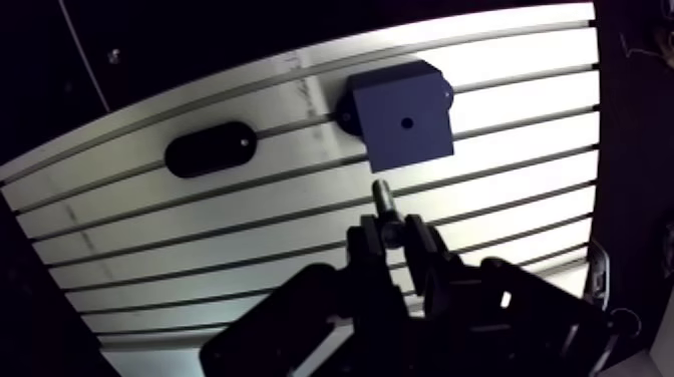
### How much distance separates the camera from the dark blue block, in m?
I'd estimate 0.302 m.

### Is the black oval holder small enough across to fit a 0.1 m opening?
Yes.

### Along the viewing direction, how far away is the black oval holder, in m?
I'd estimate 0.378 m.

